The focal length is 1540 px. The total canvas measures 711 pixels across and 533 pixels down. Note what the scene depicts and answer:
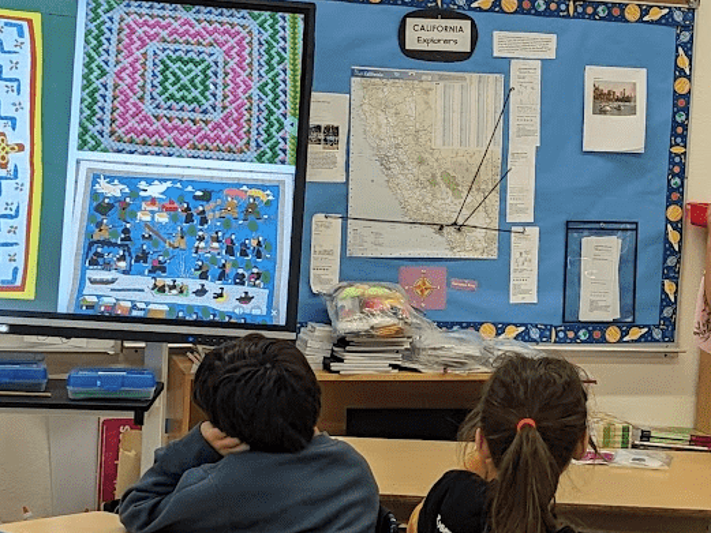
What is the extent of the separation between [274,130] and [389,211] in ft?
4.06

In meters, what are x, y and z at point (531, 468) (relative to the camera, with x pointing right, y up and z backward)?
(0.25, -0.28, -2.13)

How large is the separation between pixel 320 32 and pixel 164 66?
1236mm

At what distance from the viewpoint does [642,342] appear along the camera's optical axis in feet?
17.1

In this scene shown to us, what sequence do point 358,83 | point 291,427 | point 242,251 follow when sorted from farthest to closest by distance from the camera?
1. point 358,83
2. point 242,251
3. point 291,427

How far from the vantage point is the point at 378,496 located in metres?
2.68

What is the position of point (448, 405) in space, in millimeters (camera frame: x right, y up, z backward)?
(290, -435, -4798)

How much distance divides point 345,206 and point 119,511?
7.77 ft

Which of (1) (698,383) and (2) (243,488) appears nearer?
(2) (243,488)

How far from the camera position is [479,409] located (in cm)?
237

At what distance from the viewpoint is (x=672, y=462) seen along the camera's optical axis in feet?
11.8

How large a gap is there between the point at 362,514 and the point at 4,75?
1.62 m

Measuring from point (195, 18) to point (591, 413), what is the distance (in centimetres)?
205

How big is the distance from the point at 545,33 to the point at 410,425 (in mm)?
1379

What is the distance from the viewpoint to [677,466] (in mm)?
3538

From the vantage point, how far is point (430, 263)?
500 centimetres

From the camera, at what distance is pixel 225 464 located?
8.28ft

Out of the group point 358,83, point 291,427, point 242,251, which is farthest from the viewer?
point 358,83

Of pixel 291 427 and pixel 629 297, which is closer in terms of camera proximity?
pixel 291 427

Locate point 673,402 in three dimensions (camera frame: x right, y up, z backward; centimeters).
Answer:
(110, -47, -527)

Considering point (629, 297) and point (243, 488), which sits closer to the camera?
point (243, 488)

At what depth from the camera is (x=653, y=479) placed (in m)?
3.38

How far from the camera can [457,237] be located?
16.5ft
